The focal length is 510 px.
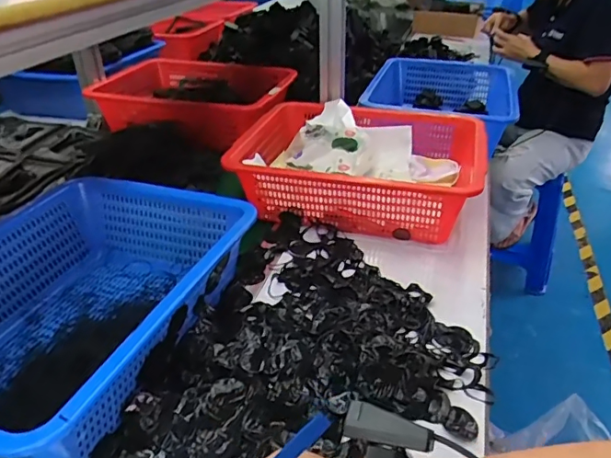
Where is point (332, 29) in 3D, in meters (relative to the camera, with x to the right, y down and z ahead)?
(0.048, -0.346, 0.892)

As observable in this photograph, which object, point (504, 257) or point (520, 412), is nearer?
point (520, 412)

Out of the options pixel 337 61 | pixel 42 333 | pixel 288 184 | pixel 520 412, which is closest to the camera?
pixel 42 333

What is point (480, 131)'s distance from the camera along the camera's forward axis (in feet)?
2.83

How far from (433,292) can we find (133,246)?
424mm

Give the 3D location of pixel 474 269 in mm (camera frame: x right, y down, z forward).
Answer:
(243, 59, 728)

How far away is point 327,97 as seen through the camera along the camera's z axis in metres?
0.96

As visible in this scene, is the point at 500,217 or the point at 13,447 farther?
the point at 500,217

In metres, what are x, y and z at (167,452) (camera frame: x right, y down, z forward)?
(-0.130, 0.211, 0.493)

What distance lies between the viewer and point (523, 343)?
153.4 centimetres

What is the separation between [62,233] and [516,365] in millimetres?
1236

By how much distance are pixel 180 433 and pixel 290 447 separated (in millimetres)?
165

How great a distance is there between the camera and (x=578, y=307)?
168.2 centimetres

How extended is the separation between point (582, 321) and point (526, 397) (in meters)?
0.43

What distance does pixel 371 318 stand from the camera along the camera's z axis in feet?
2.02

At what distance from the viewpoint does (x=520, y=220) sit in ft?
5.34

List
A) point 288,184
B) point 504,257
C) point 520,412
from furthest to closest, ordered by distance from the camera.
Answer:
point 504,257, point 520,412, point 288,184

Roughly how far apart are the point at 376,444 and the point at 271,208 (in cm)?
47.2

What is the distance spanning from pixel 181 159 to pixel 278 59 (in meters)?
0.40

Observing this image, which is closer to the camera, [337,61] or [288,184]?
[288,184]

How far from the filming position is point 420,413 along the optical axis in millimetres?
517

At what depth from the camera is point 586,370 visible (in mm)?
1443

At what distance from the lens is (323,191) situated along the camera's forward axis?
29.65 inches
